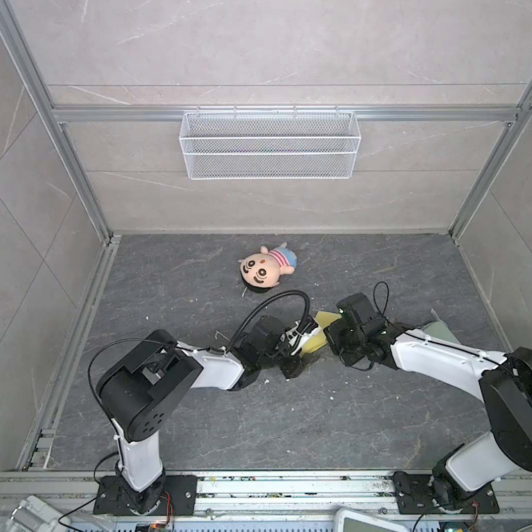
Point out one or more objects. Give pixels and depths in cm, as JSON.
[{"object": "white wire mesh basket", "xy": [208, 152], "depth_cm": 95.8}, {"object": "plush doll toy", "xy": [261, 271], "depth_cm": 102.0}]
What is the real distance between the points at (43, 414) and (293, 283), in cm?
73.4
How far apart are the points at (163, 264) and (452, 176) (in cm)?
92.5
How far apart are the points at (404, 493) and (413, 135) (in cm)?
87.0
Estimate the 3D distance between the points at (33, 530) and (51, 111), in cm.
91.9
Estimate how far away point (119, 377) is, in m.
0.502
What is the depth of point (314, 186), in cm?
115.9
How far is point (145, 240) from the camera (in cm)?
121.7
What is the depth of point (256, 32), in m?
0.814
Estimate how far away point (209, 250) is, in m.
1.191
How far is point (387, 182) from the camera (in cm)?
112.0
